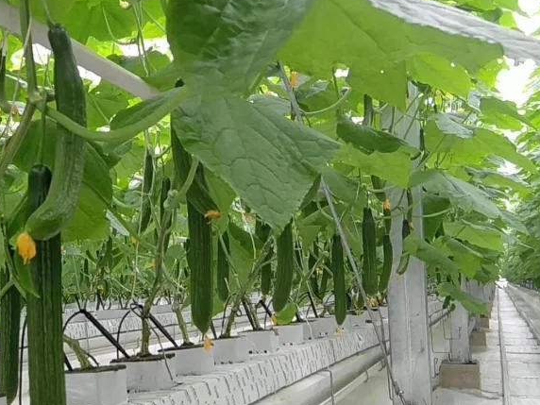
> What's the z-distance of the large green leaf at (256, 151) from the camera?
114.3 cm
